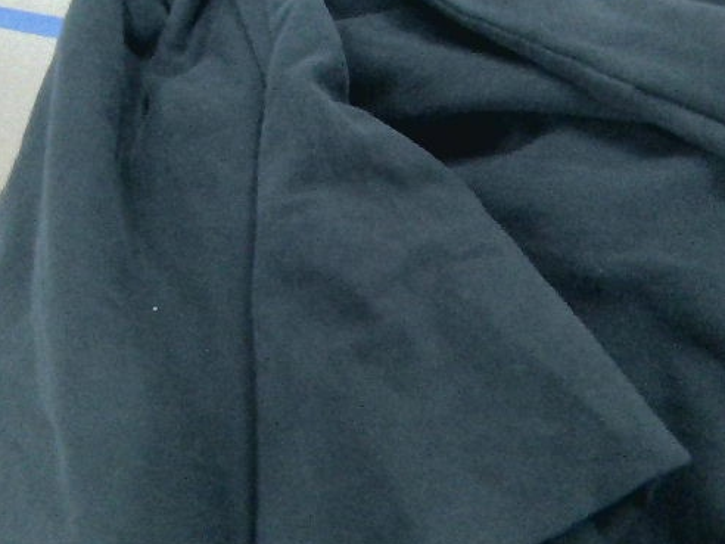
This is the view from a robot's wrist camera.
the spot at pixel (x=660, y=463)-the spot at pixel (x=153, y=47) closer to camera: the spot at pixel (x=660, y=463)
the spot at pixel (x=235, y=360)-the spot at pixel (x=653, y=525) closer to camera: the spot at pixel (x=653, y=525)
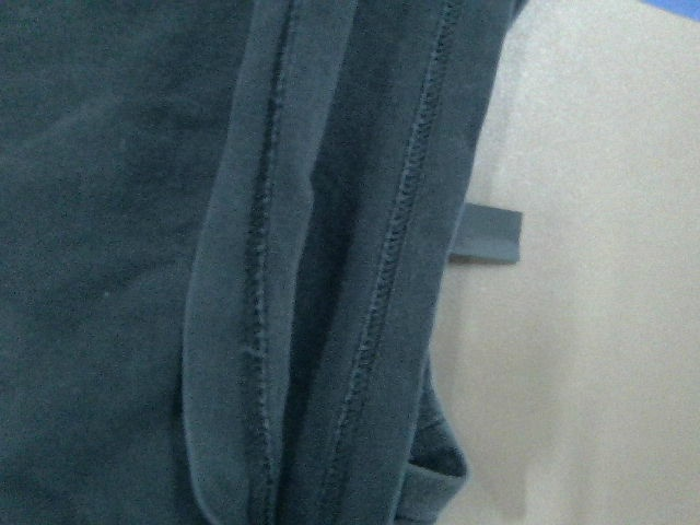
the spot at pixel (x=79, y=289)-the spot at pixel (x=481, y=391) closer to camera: the spot at pixel (x=79, y=289)
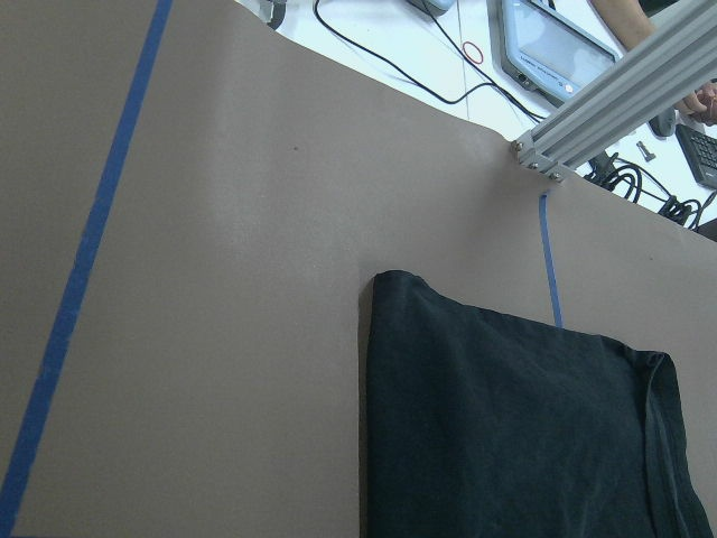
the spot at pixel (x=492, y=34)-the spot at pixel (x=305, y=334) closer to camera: the spot at pixel (x=305, y=334)
